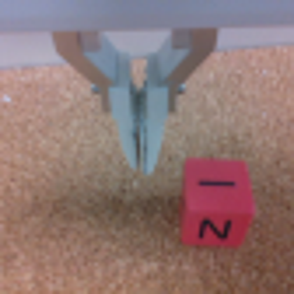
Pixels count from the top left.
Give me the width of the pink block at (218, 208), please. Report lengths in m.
My estimate is 0.035 metres.
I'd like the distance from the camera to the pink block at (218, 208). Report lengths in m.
Estimated at 0.186 metres.
